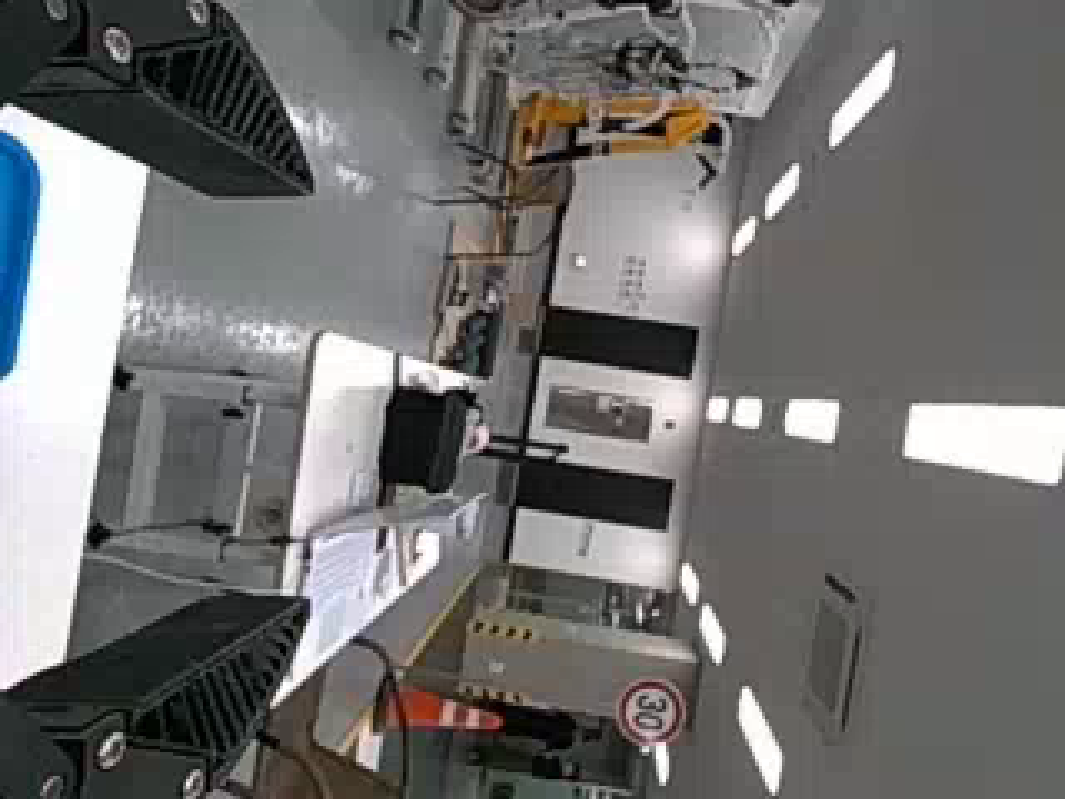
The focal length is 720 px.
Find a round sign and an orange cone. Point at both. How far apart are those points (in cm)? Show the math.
Round sign: pixel (653, 700), depth ~ 505.2 cm
Orange cone: pixel (434, 714), depth ~ 472.4 cm
Gap across the image ~ 148.2 cm
Depth gap = 505.2 - 472.4 = 32.8 cm
Straight-line distance = sqrt(gap across the image**2 + depth gap**2) = sqrt(148.2**2 + 32.8**2) = 151.8 cm
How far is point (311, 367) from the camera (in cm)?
111.5
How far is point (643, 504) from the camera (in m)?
8.13
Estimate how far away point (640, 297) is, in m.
8.05
